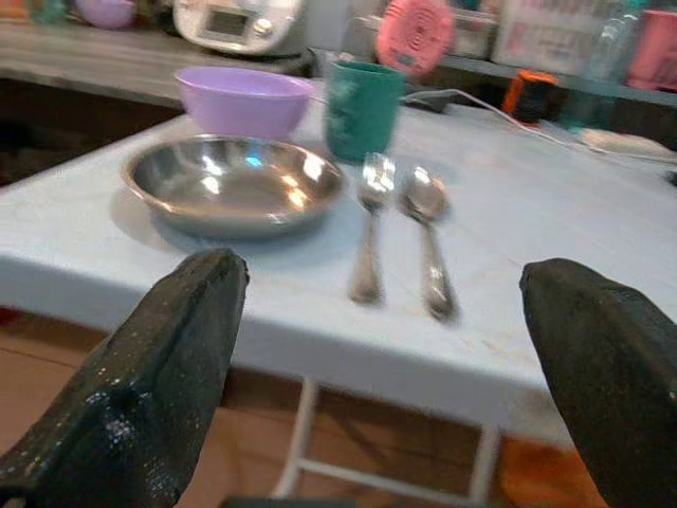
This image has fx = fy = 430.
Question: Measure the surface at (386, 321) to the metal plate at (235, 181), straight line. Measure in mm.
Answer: 189 mm

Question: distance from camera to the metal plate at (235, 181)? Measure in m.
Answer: 0.358 m

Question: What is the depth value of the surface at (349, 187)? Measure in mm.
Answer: 393 mm

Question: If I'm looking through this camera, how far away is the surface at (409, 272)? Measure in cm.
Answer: 28.5 cm

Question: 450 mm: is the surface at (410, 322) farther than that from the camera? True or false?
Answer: false

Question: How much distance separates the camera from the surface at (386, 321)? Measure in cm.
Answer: 24.0 cm

